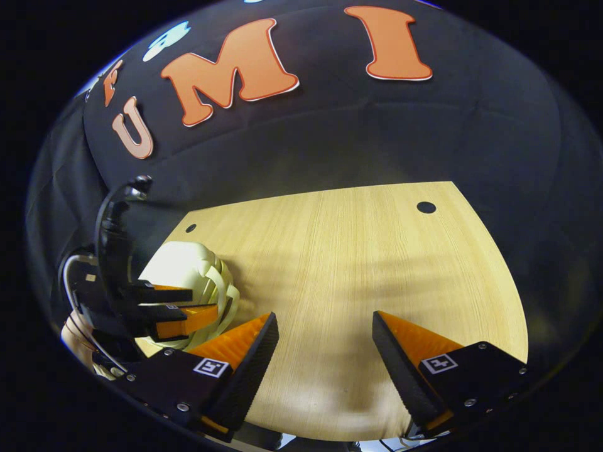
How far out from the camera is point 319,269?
1.386 ft

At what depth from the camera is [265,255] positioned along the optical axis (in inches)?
19.86

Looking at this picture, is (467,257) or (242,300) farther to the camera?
(242,300)

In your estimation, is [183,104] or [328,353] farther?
[183,104]

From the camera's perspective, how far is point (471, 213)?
38.8 centimetres

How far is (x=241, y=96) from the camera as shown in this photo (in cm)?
39.5

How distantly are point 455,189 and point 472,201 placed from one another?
0.17 metres

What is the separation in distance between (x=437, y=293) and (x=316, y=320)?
23.3 cm

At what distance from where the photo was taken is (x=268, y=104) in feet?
1.36

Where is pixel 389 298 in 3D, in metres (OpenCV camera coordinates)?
(0.158, 0.149, 0.317)

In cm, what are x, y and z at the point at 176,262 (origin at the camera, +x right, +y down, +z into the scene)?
(-25.7, 8.2, 34.8)

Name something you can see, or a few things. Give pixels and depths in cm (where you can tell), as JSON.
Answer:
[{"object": "suitcase", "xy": [186, 267]}, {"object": "table", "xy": [355, 263], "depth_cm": 40.2}]

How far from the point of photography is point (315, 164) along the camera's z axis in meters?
0.56

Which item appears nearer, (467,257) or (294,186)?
(467,257)

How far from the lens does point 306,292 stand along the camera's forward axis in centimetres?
38.5

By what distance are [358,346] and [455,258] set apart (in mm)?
278

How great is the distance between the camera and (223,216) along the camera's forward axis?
0.73 meters

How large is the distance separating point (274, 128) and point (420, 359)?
22.38 inches
